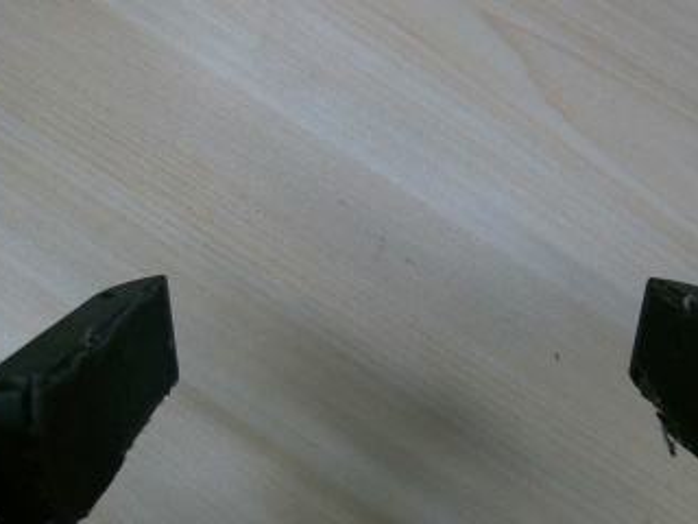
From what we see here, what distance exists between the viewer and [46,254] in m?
0.14

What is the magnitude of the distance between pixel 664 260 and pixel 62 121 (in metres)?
0.19

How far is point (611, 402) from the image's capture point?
0.445ft

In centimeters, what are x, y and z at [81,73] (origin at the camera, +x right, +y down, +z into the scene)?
(-8.2, -5.8, 14.8)

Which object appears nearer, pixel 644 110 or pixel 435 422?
pixel 435 422

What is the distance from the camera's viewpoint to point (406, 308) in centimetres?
13.8

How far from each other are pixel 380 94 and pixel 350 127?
1.5cm

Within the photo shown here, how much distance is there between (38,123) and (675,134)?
20.2 centimetres

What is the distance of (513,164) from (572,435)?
8.3 cm

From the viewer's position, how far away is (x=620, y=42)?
0.524 feet

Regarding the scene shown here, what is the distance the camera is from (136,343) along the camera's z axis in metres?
0.08

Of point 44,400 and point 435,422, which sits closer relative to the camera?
point 44,400

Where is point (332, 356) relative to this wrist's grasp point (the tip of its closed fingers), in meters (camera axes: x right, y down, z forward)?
(-0.016, 0.020, 0.022)

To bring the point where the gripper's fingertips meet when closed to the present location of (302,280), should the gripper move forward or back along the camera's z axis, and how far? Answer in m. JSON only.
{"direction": "forward", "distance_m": 0.026}

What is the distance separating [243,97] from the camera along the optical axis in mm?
149

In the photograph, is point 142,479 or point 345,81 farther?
point 345,81

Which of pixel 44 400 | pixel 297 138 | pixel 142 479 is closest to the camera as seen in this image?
pixel 44 400

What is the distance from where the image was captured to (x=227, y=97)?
14.8 centimetres

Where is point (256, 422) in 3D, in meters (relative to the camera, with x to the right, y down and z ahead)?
(-0.025, 0.044, 0.130)

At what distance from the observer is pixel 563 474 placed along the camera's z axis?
0.13 meters

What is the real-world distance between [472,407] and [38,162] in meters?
0.14

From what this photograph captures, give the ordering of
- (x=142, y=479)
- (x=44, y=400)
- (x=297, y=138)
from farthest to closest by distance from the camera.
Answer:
(x=297, y=138) > (x=142, y=479) > (x=44, y=400)

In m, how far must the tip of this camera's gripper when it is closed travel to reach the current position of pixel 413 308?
0.03

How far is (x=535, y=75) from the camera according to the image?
155 mm

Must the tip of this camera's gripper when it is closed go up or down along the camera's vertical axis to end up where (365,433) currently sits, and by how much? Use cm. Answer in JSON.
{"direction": "down", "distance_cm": 4.1}

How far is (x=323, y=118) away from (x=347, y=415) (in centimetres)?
8.9

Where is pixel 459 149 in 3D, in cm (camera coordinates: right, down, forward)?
(3.5, -3.5, 14.9)
